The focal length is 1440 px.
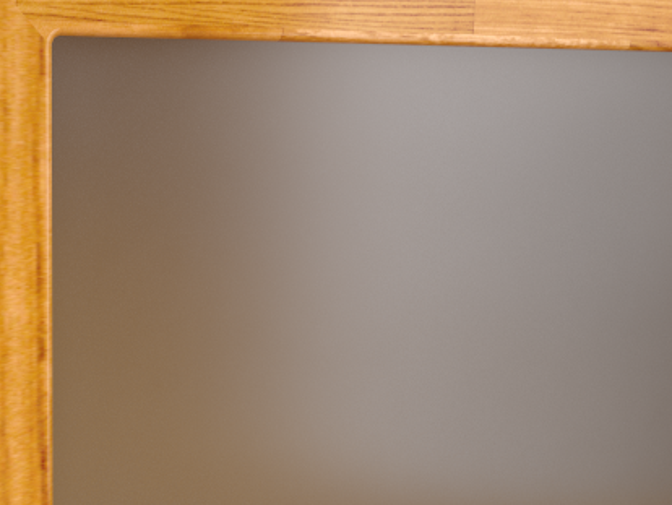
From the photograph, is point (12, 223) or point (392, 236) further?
point (392, 236)

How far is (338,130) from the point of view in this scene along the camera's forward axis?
540 mm

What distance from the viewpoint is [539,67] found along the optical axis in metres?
0.61

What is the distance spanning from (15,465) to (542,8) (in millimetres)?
279

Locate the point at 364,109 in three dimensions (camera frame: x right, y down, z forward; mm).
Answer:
(11, -54, 546)

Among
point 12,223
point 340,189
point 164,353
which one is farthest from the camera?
point 340,189

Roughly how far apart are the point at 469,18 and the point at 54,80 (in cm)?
18

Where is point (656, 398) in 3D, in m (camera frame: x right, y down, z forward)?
(0.16, 0.07, 0.69)

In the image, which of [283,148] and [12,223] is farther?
[283,148]

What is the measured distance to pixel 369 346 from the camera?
564mm

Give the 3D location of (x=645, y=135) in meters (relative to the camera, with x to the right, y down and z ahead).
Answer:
(0.14, -0.05, 0.66)

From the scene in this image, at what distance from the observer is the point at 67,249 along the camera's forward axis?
0.47 m

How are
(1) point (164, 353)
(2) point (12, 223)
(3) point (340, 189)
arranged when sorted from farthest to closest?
(3) point (340, 189)
(1) point (164, 353)
(2) point (12, 223)

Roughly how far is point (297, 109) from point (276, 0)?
43 millimetres

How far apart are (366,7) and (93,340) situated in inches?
6.1

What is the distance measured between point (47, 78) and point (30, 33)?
1 centimetres

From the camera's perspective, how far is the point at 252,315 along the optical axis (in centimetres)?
52

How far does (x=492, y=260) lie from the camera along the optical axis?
60 centimetres

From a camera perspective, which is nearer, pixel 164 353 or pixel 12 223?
pixel 12 223

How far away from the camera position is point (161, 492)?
510 mm

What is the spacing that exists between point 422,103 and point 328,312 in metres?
0.09

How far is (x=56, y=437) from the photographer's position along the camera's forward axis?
0.48 m

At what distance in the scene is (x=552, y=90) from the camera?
24.1 inches
